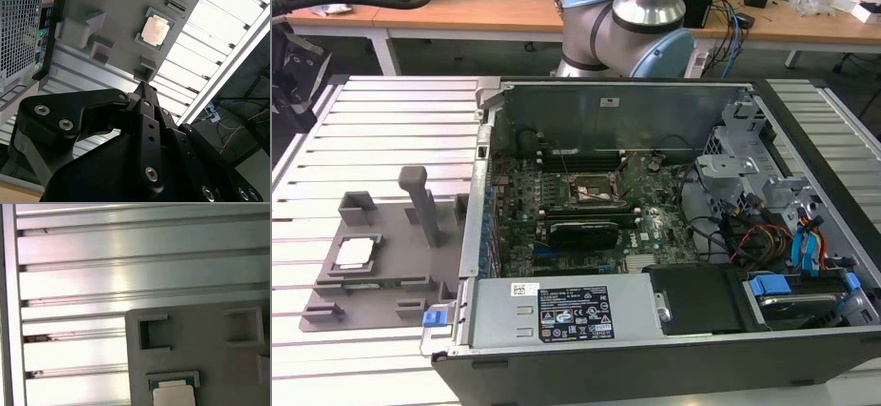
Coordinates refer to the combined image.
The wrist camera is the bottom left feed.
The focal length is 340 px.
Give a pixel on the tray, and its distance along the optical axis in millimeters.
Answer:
[244,358], 353 millimeters

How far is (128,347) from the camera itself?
0.369m

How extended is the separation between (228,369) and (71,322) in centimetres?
18.0

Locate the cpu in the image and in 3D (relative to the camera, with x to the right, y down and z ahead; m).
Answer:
[173, 405], at (0.040, 0.105, 0.345)

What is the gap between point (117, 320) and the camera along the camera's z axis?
1.239ft

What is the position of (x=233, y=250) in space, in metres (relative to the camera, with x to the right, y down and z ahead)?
(0.111, -0.062, 0.367)

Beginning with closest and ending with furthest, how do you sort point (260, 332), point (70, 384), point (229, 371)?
1. point (260, 332)
2. point (229, 371)
3. point (70, 384)

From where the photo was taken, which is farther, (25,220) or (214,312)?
(25,220)

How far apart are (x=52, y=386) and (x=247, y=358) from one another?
216mm

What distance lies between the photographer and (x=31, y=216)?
15.51 inches

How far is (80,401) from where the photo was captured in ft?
1.240

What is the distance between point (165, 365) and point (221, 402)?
73 mm

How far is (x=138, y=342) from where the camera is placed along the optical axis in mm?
329

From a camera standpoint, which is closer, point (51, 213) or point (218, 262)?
point (218, 262)

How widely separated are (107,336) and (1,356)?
0.117m

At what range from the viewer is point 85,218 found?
387mm

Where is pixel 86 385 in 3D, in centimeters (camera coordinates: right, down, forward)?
(-5.2, 8.9, 37.8)

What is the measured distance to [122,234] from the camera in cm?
38.1

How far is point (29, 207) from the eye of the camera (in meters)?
0.394
